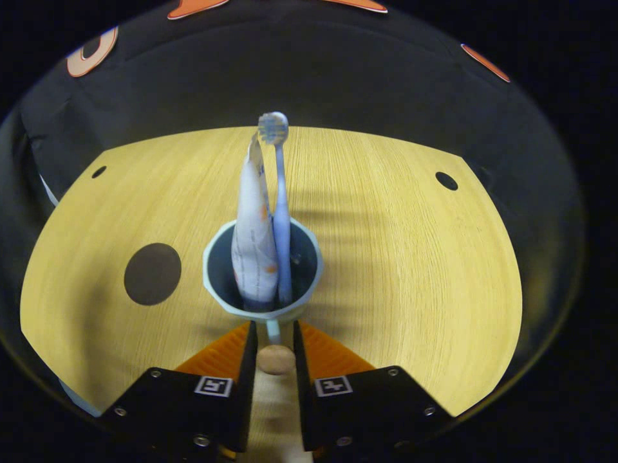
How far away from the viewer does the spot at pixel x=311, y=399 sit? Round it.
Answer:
6 cm
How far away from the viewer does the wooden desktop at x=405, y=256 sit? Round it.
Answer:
23 cm
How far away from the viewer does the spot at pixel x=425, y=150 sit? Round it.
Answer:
39 cm
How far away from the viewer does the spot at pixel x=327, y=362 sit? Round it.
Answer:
9 cm
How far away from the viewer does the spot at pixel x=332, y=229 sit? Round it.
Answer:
24 cm
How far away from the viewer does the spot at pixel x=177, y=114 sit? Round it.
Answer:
34 cm
